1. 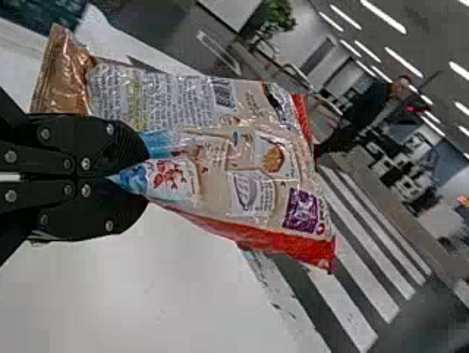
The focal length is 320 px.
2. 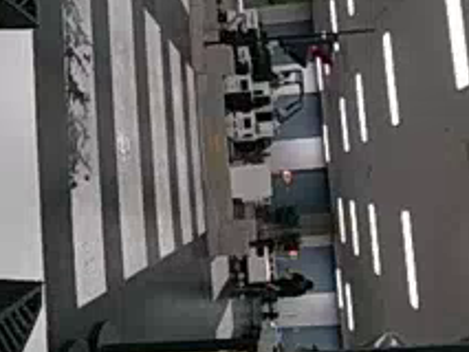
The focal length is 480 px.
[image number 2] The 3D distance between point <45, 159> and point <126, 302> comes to one hundred thirty-six centimetres.
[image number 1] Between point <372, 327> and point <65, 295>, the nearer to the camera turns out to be point <65, 295>.
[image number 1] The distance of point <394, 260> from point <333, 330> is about two hundred fifty-eight centimetres.
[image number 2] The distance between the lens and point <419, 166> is five hundred sixty-nine centimetres.
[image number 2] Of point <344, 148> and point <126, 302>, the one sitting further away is point <344, 148>.
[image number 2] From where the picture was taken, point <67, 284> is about two hundred thirty-nine centimetres away.
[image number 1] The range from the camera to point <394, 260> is four hundred fifteen centimetres.
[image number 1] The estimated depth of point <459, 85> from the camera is six hundred thirteen centimetres.
